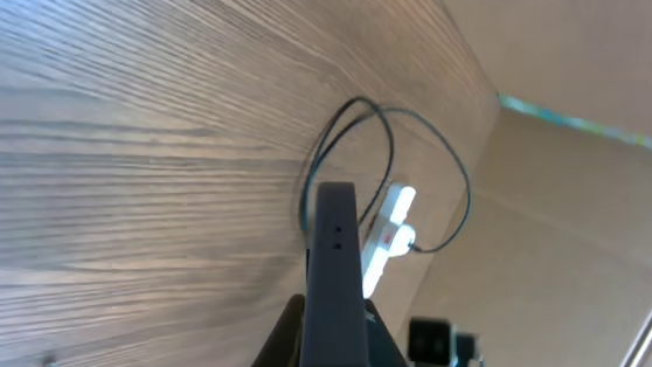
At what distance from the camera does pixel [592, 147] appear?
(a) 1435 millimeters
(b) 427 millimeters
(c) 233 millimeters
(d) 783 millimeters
d
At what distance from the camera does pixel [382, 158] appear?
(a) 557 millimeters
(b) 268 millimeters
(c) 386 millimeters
a
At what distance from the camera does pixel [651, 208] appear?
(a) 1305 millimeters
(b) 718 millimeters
b
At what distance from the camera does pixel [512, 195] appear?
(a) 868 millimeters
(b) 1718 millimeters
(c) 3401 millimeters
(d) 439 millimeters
a
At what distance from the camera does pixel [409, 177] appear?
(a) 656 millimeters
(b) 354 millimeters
a
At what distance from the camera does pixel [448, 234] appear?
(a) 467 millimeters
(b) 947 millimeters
b
